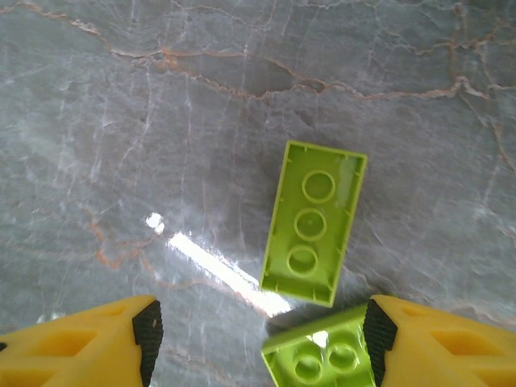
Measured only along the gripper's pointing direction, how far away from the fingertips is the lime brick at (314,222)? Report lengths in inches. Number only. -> 1.7
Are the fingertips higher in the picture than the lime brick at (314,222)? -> no
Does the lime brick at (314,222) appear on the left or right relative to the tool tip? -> right
